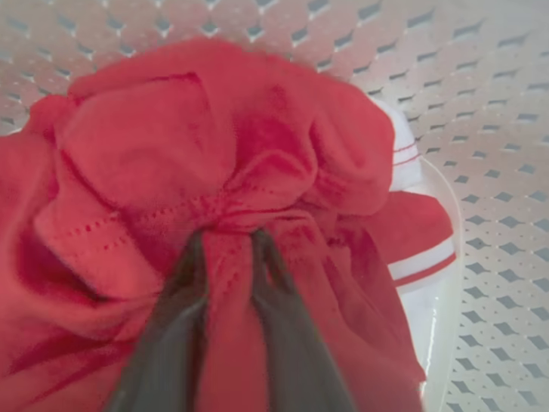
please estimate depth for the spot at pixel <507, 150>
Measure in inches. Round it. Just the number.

6

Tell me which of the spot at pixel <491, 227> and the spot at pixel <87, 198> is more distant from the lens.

spot at pixel <491, 227>

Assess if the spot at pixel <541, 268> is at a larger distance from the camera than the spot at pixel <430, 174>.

No.

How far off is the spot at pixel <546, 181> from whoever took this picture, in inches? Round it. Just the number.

6

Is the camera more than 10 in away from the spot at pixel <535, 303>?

No.

